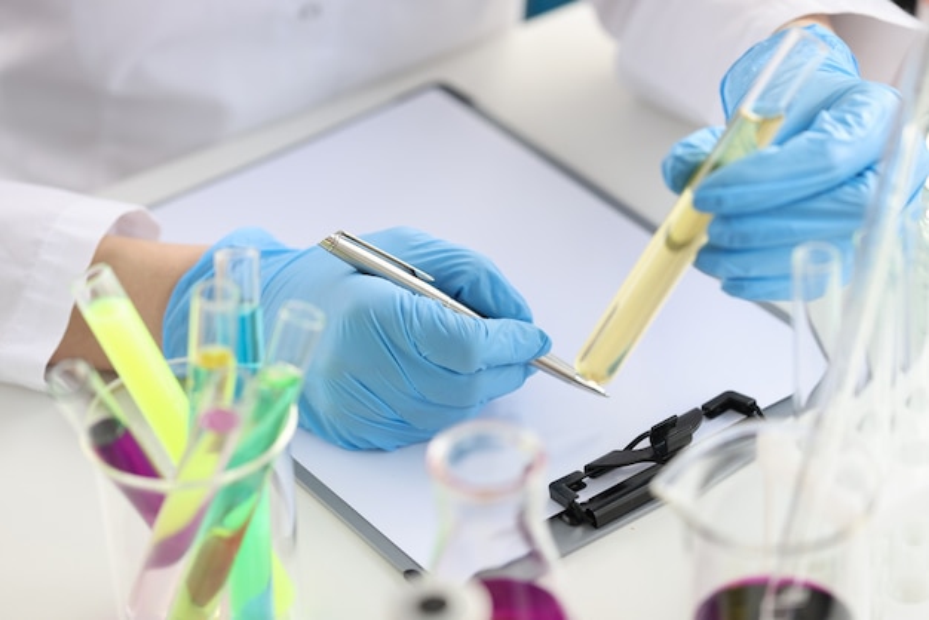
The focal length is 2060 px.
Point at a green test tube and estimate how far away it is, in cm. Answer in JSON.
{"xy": [250, 494], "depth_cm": 65.9}
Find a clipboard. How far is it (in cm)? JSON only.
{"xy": [536, 254], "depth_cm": 95.2}
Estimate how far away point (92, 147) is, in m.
1.063
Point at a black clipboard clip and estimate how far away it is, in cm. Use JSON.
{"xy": [631, 456], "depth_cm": 80.6}
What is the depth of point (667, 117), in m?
1.061
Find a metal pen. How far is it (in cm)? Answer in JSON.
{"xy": [423, 287], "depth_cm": 82.9}
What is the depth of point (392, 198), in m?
0.989
